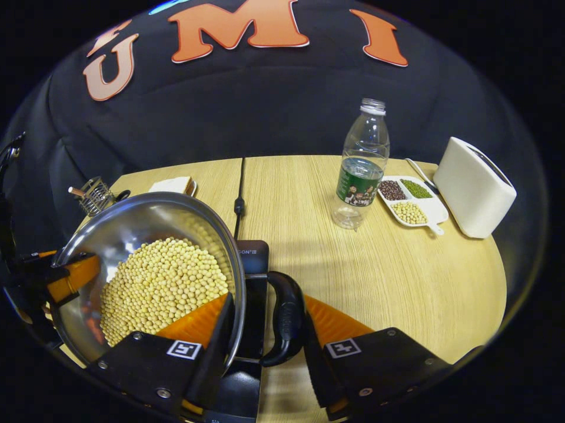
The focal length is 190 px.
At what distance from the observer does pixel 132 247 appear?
0.187m

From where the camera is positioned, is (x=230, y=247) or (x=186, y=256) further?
(x=186, y=256)

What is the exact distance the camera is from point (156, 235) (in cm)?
19.6

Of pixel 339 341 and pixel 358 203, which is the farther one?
pixel 358 203

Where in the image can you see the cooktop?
[251, 264]

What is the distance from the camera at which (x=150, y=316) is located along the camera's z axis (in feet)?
0.410

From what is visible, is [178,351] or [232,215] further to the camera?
[232,215]

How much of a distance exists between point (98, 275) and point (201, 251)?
6.16 inches

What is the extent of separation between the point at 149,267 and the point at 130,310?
63 millimetres

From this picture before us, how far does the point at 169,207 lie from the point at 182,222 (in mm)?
23

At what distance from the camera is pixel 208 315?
0.299ft

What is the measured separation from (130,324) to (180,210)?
150 millimetres

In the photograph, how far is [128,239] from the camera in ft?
0.611

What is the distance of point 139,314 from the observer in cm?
12.5

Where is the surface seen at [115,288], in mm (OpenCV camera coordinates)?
(-191, 98, 144)

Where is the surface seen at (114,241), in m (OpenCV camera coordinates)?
(-0.212, 0.037, 0.175)

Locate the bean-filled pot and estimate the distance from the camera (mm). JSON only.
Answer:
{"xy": [119, 235], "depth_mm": 179}

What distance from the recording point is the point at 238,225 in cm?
28.5

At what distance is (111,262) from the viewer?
0.167 m
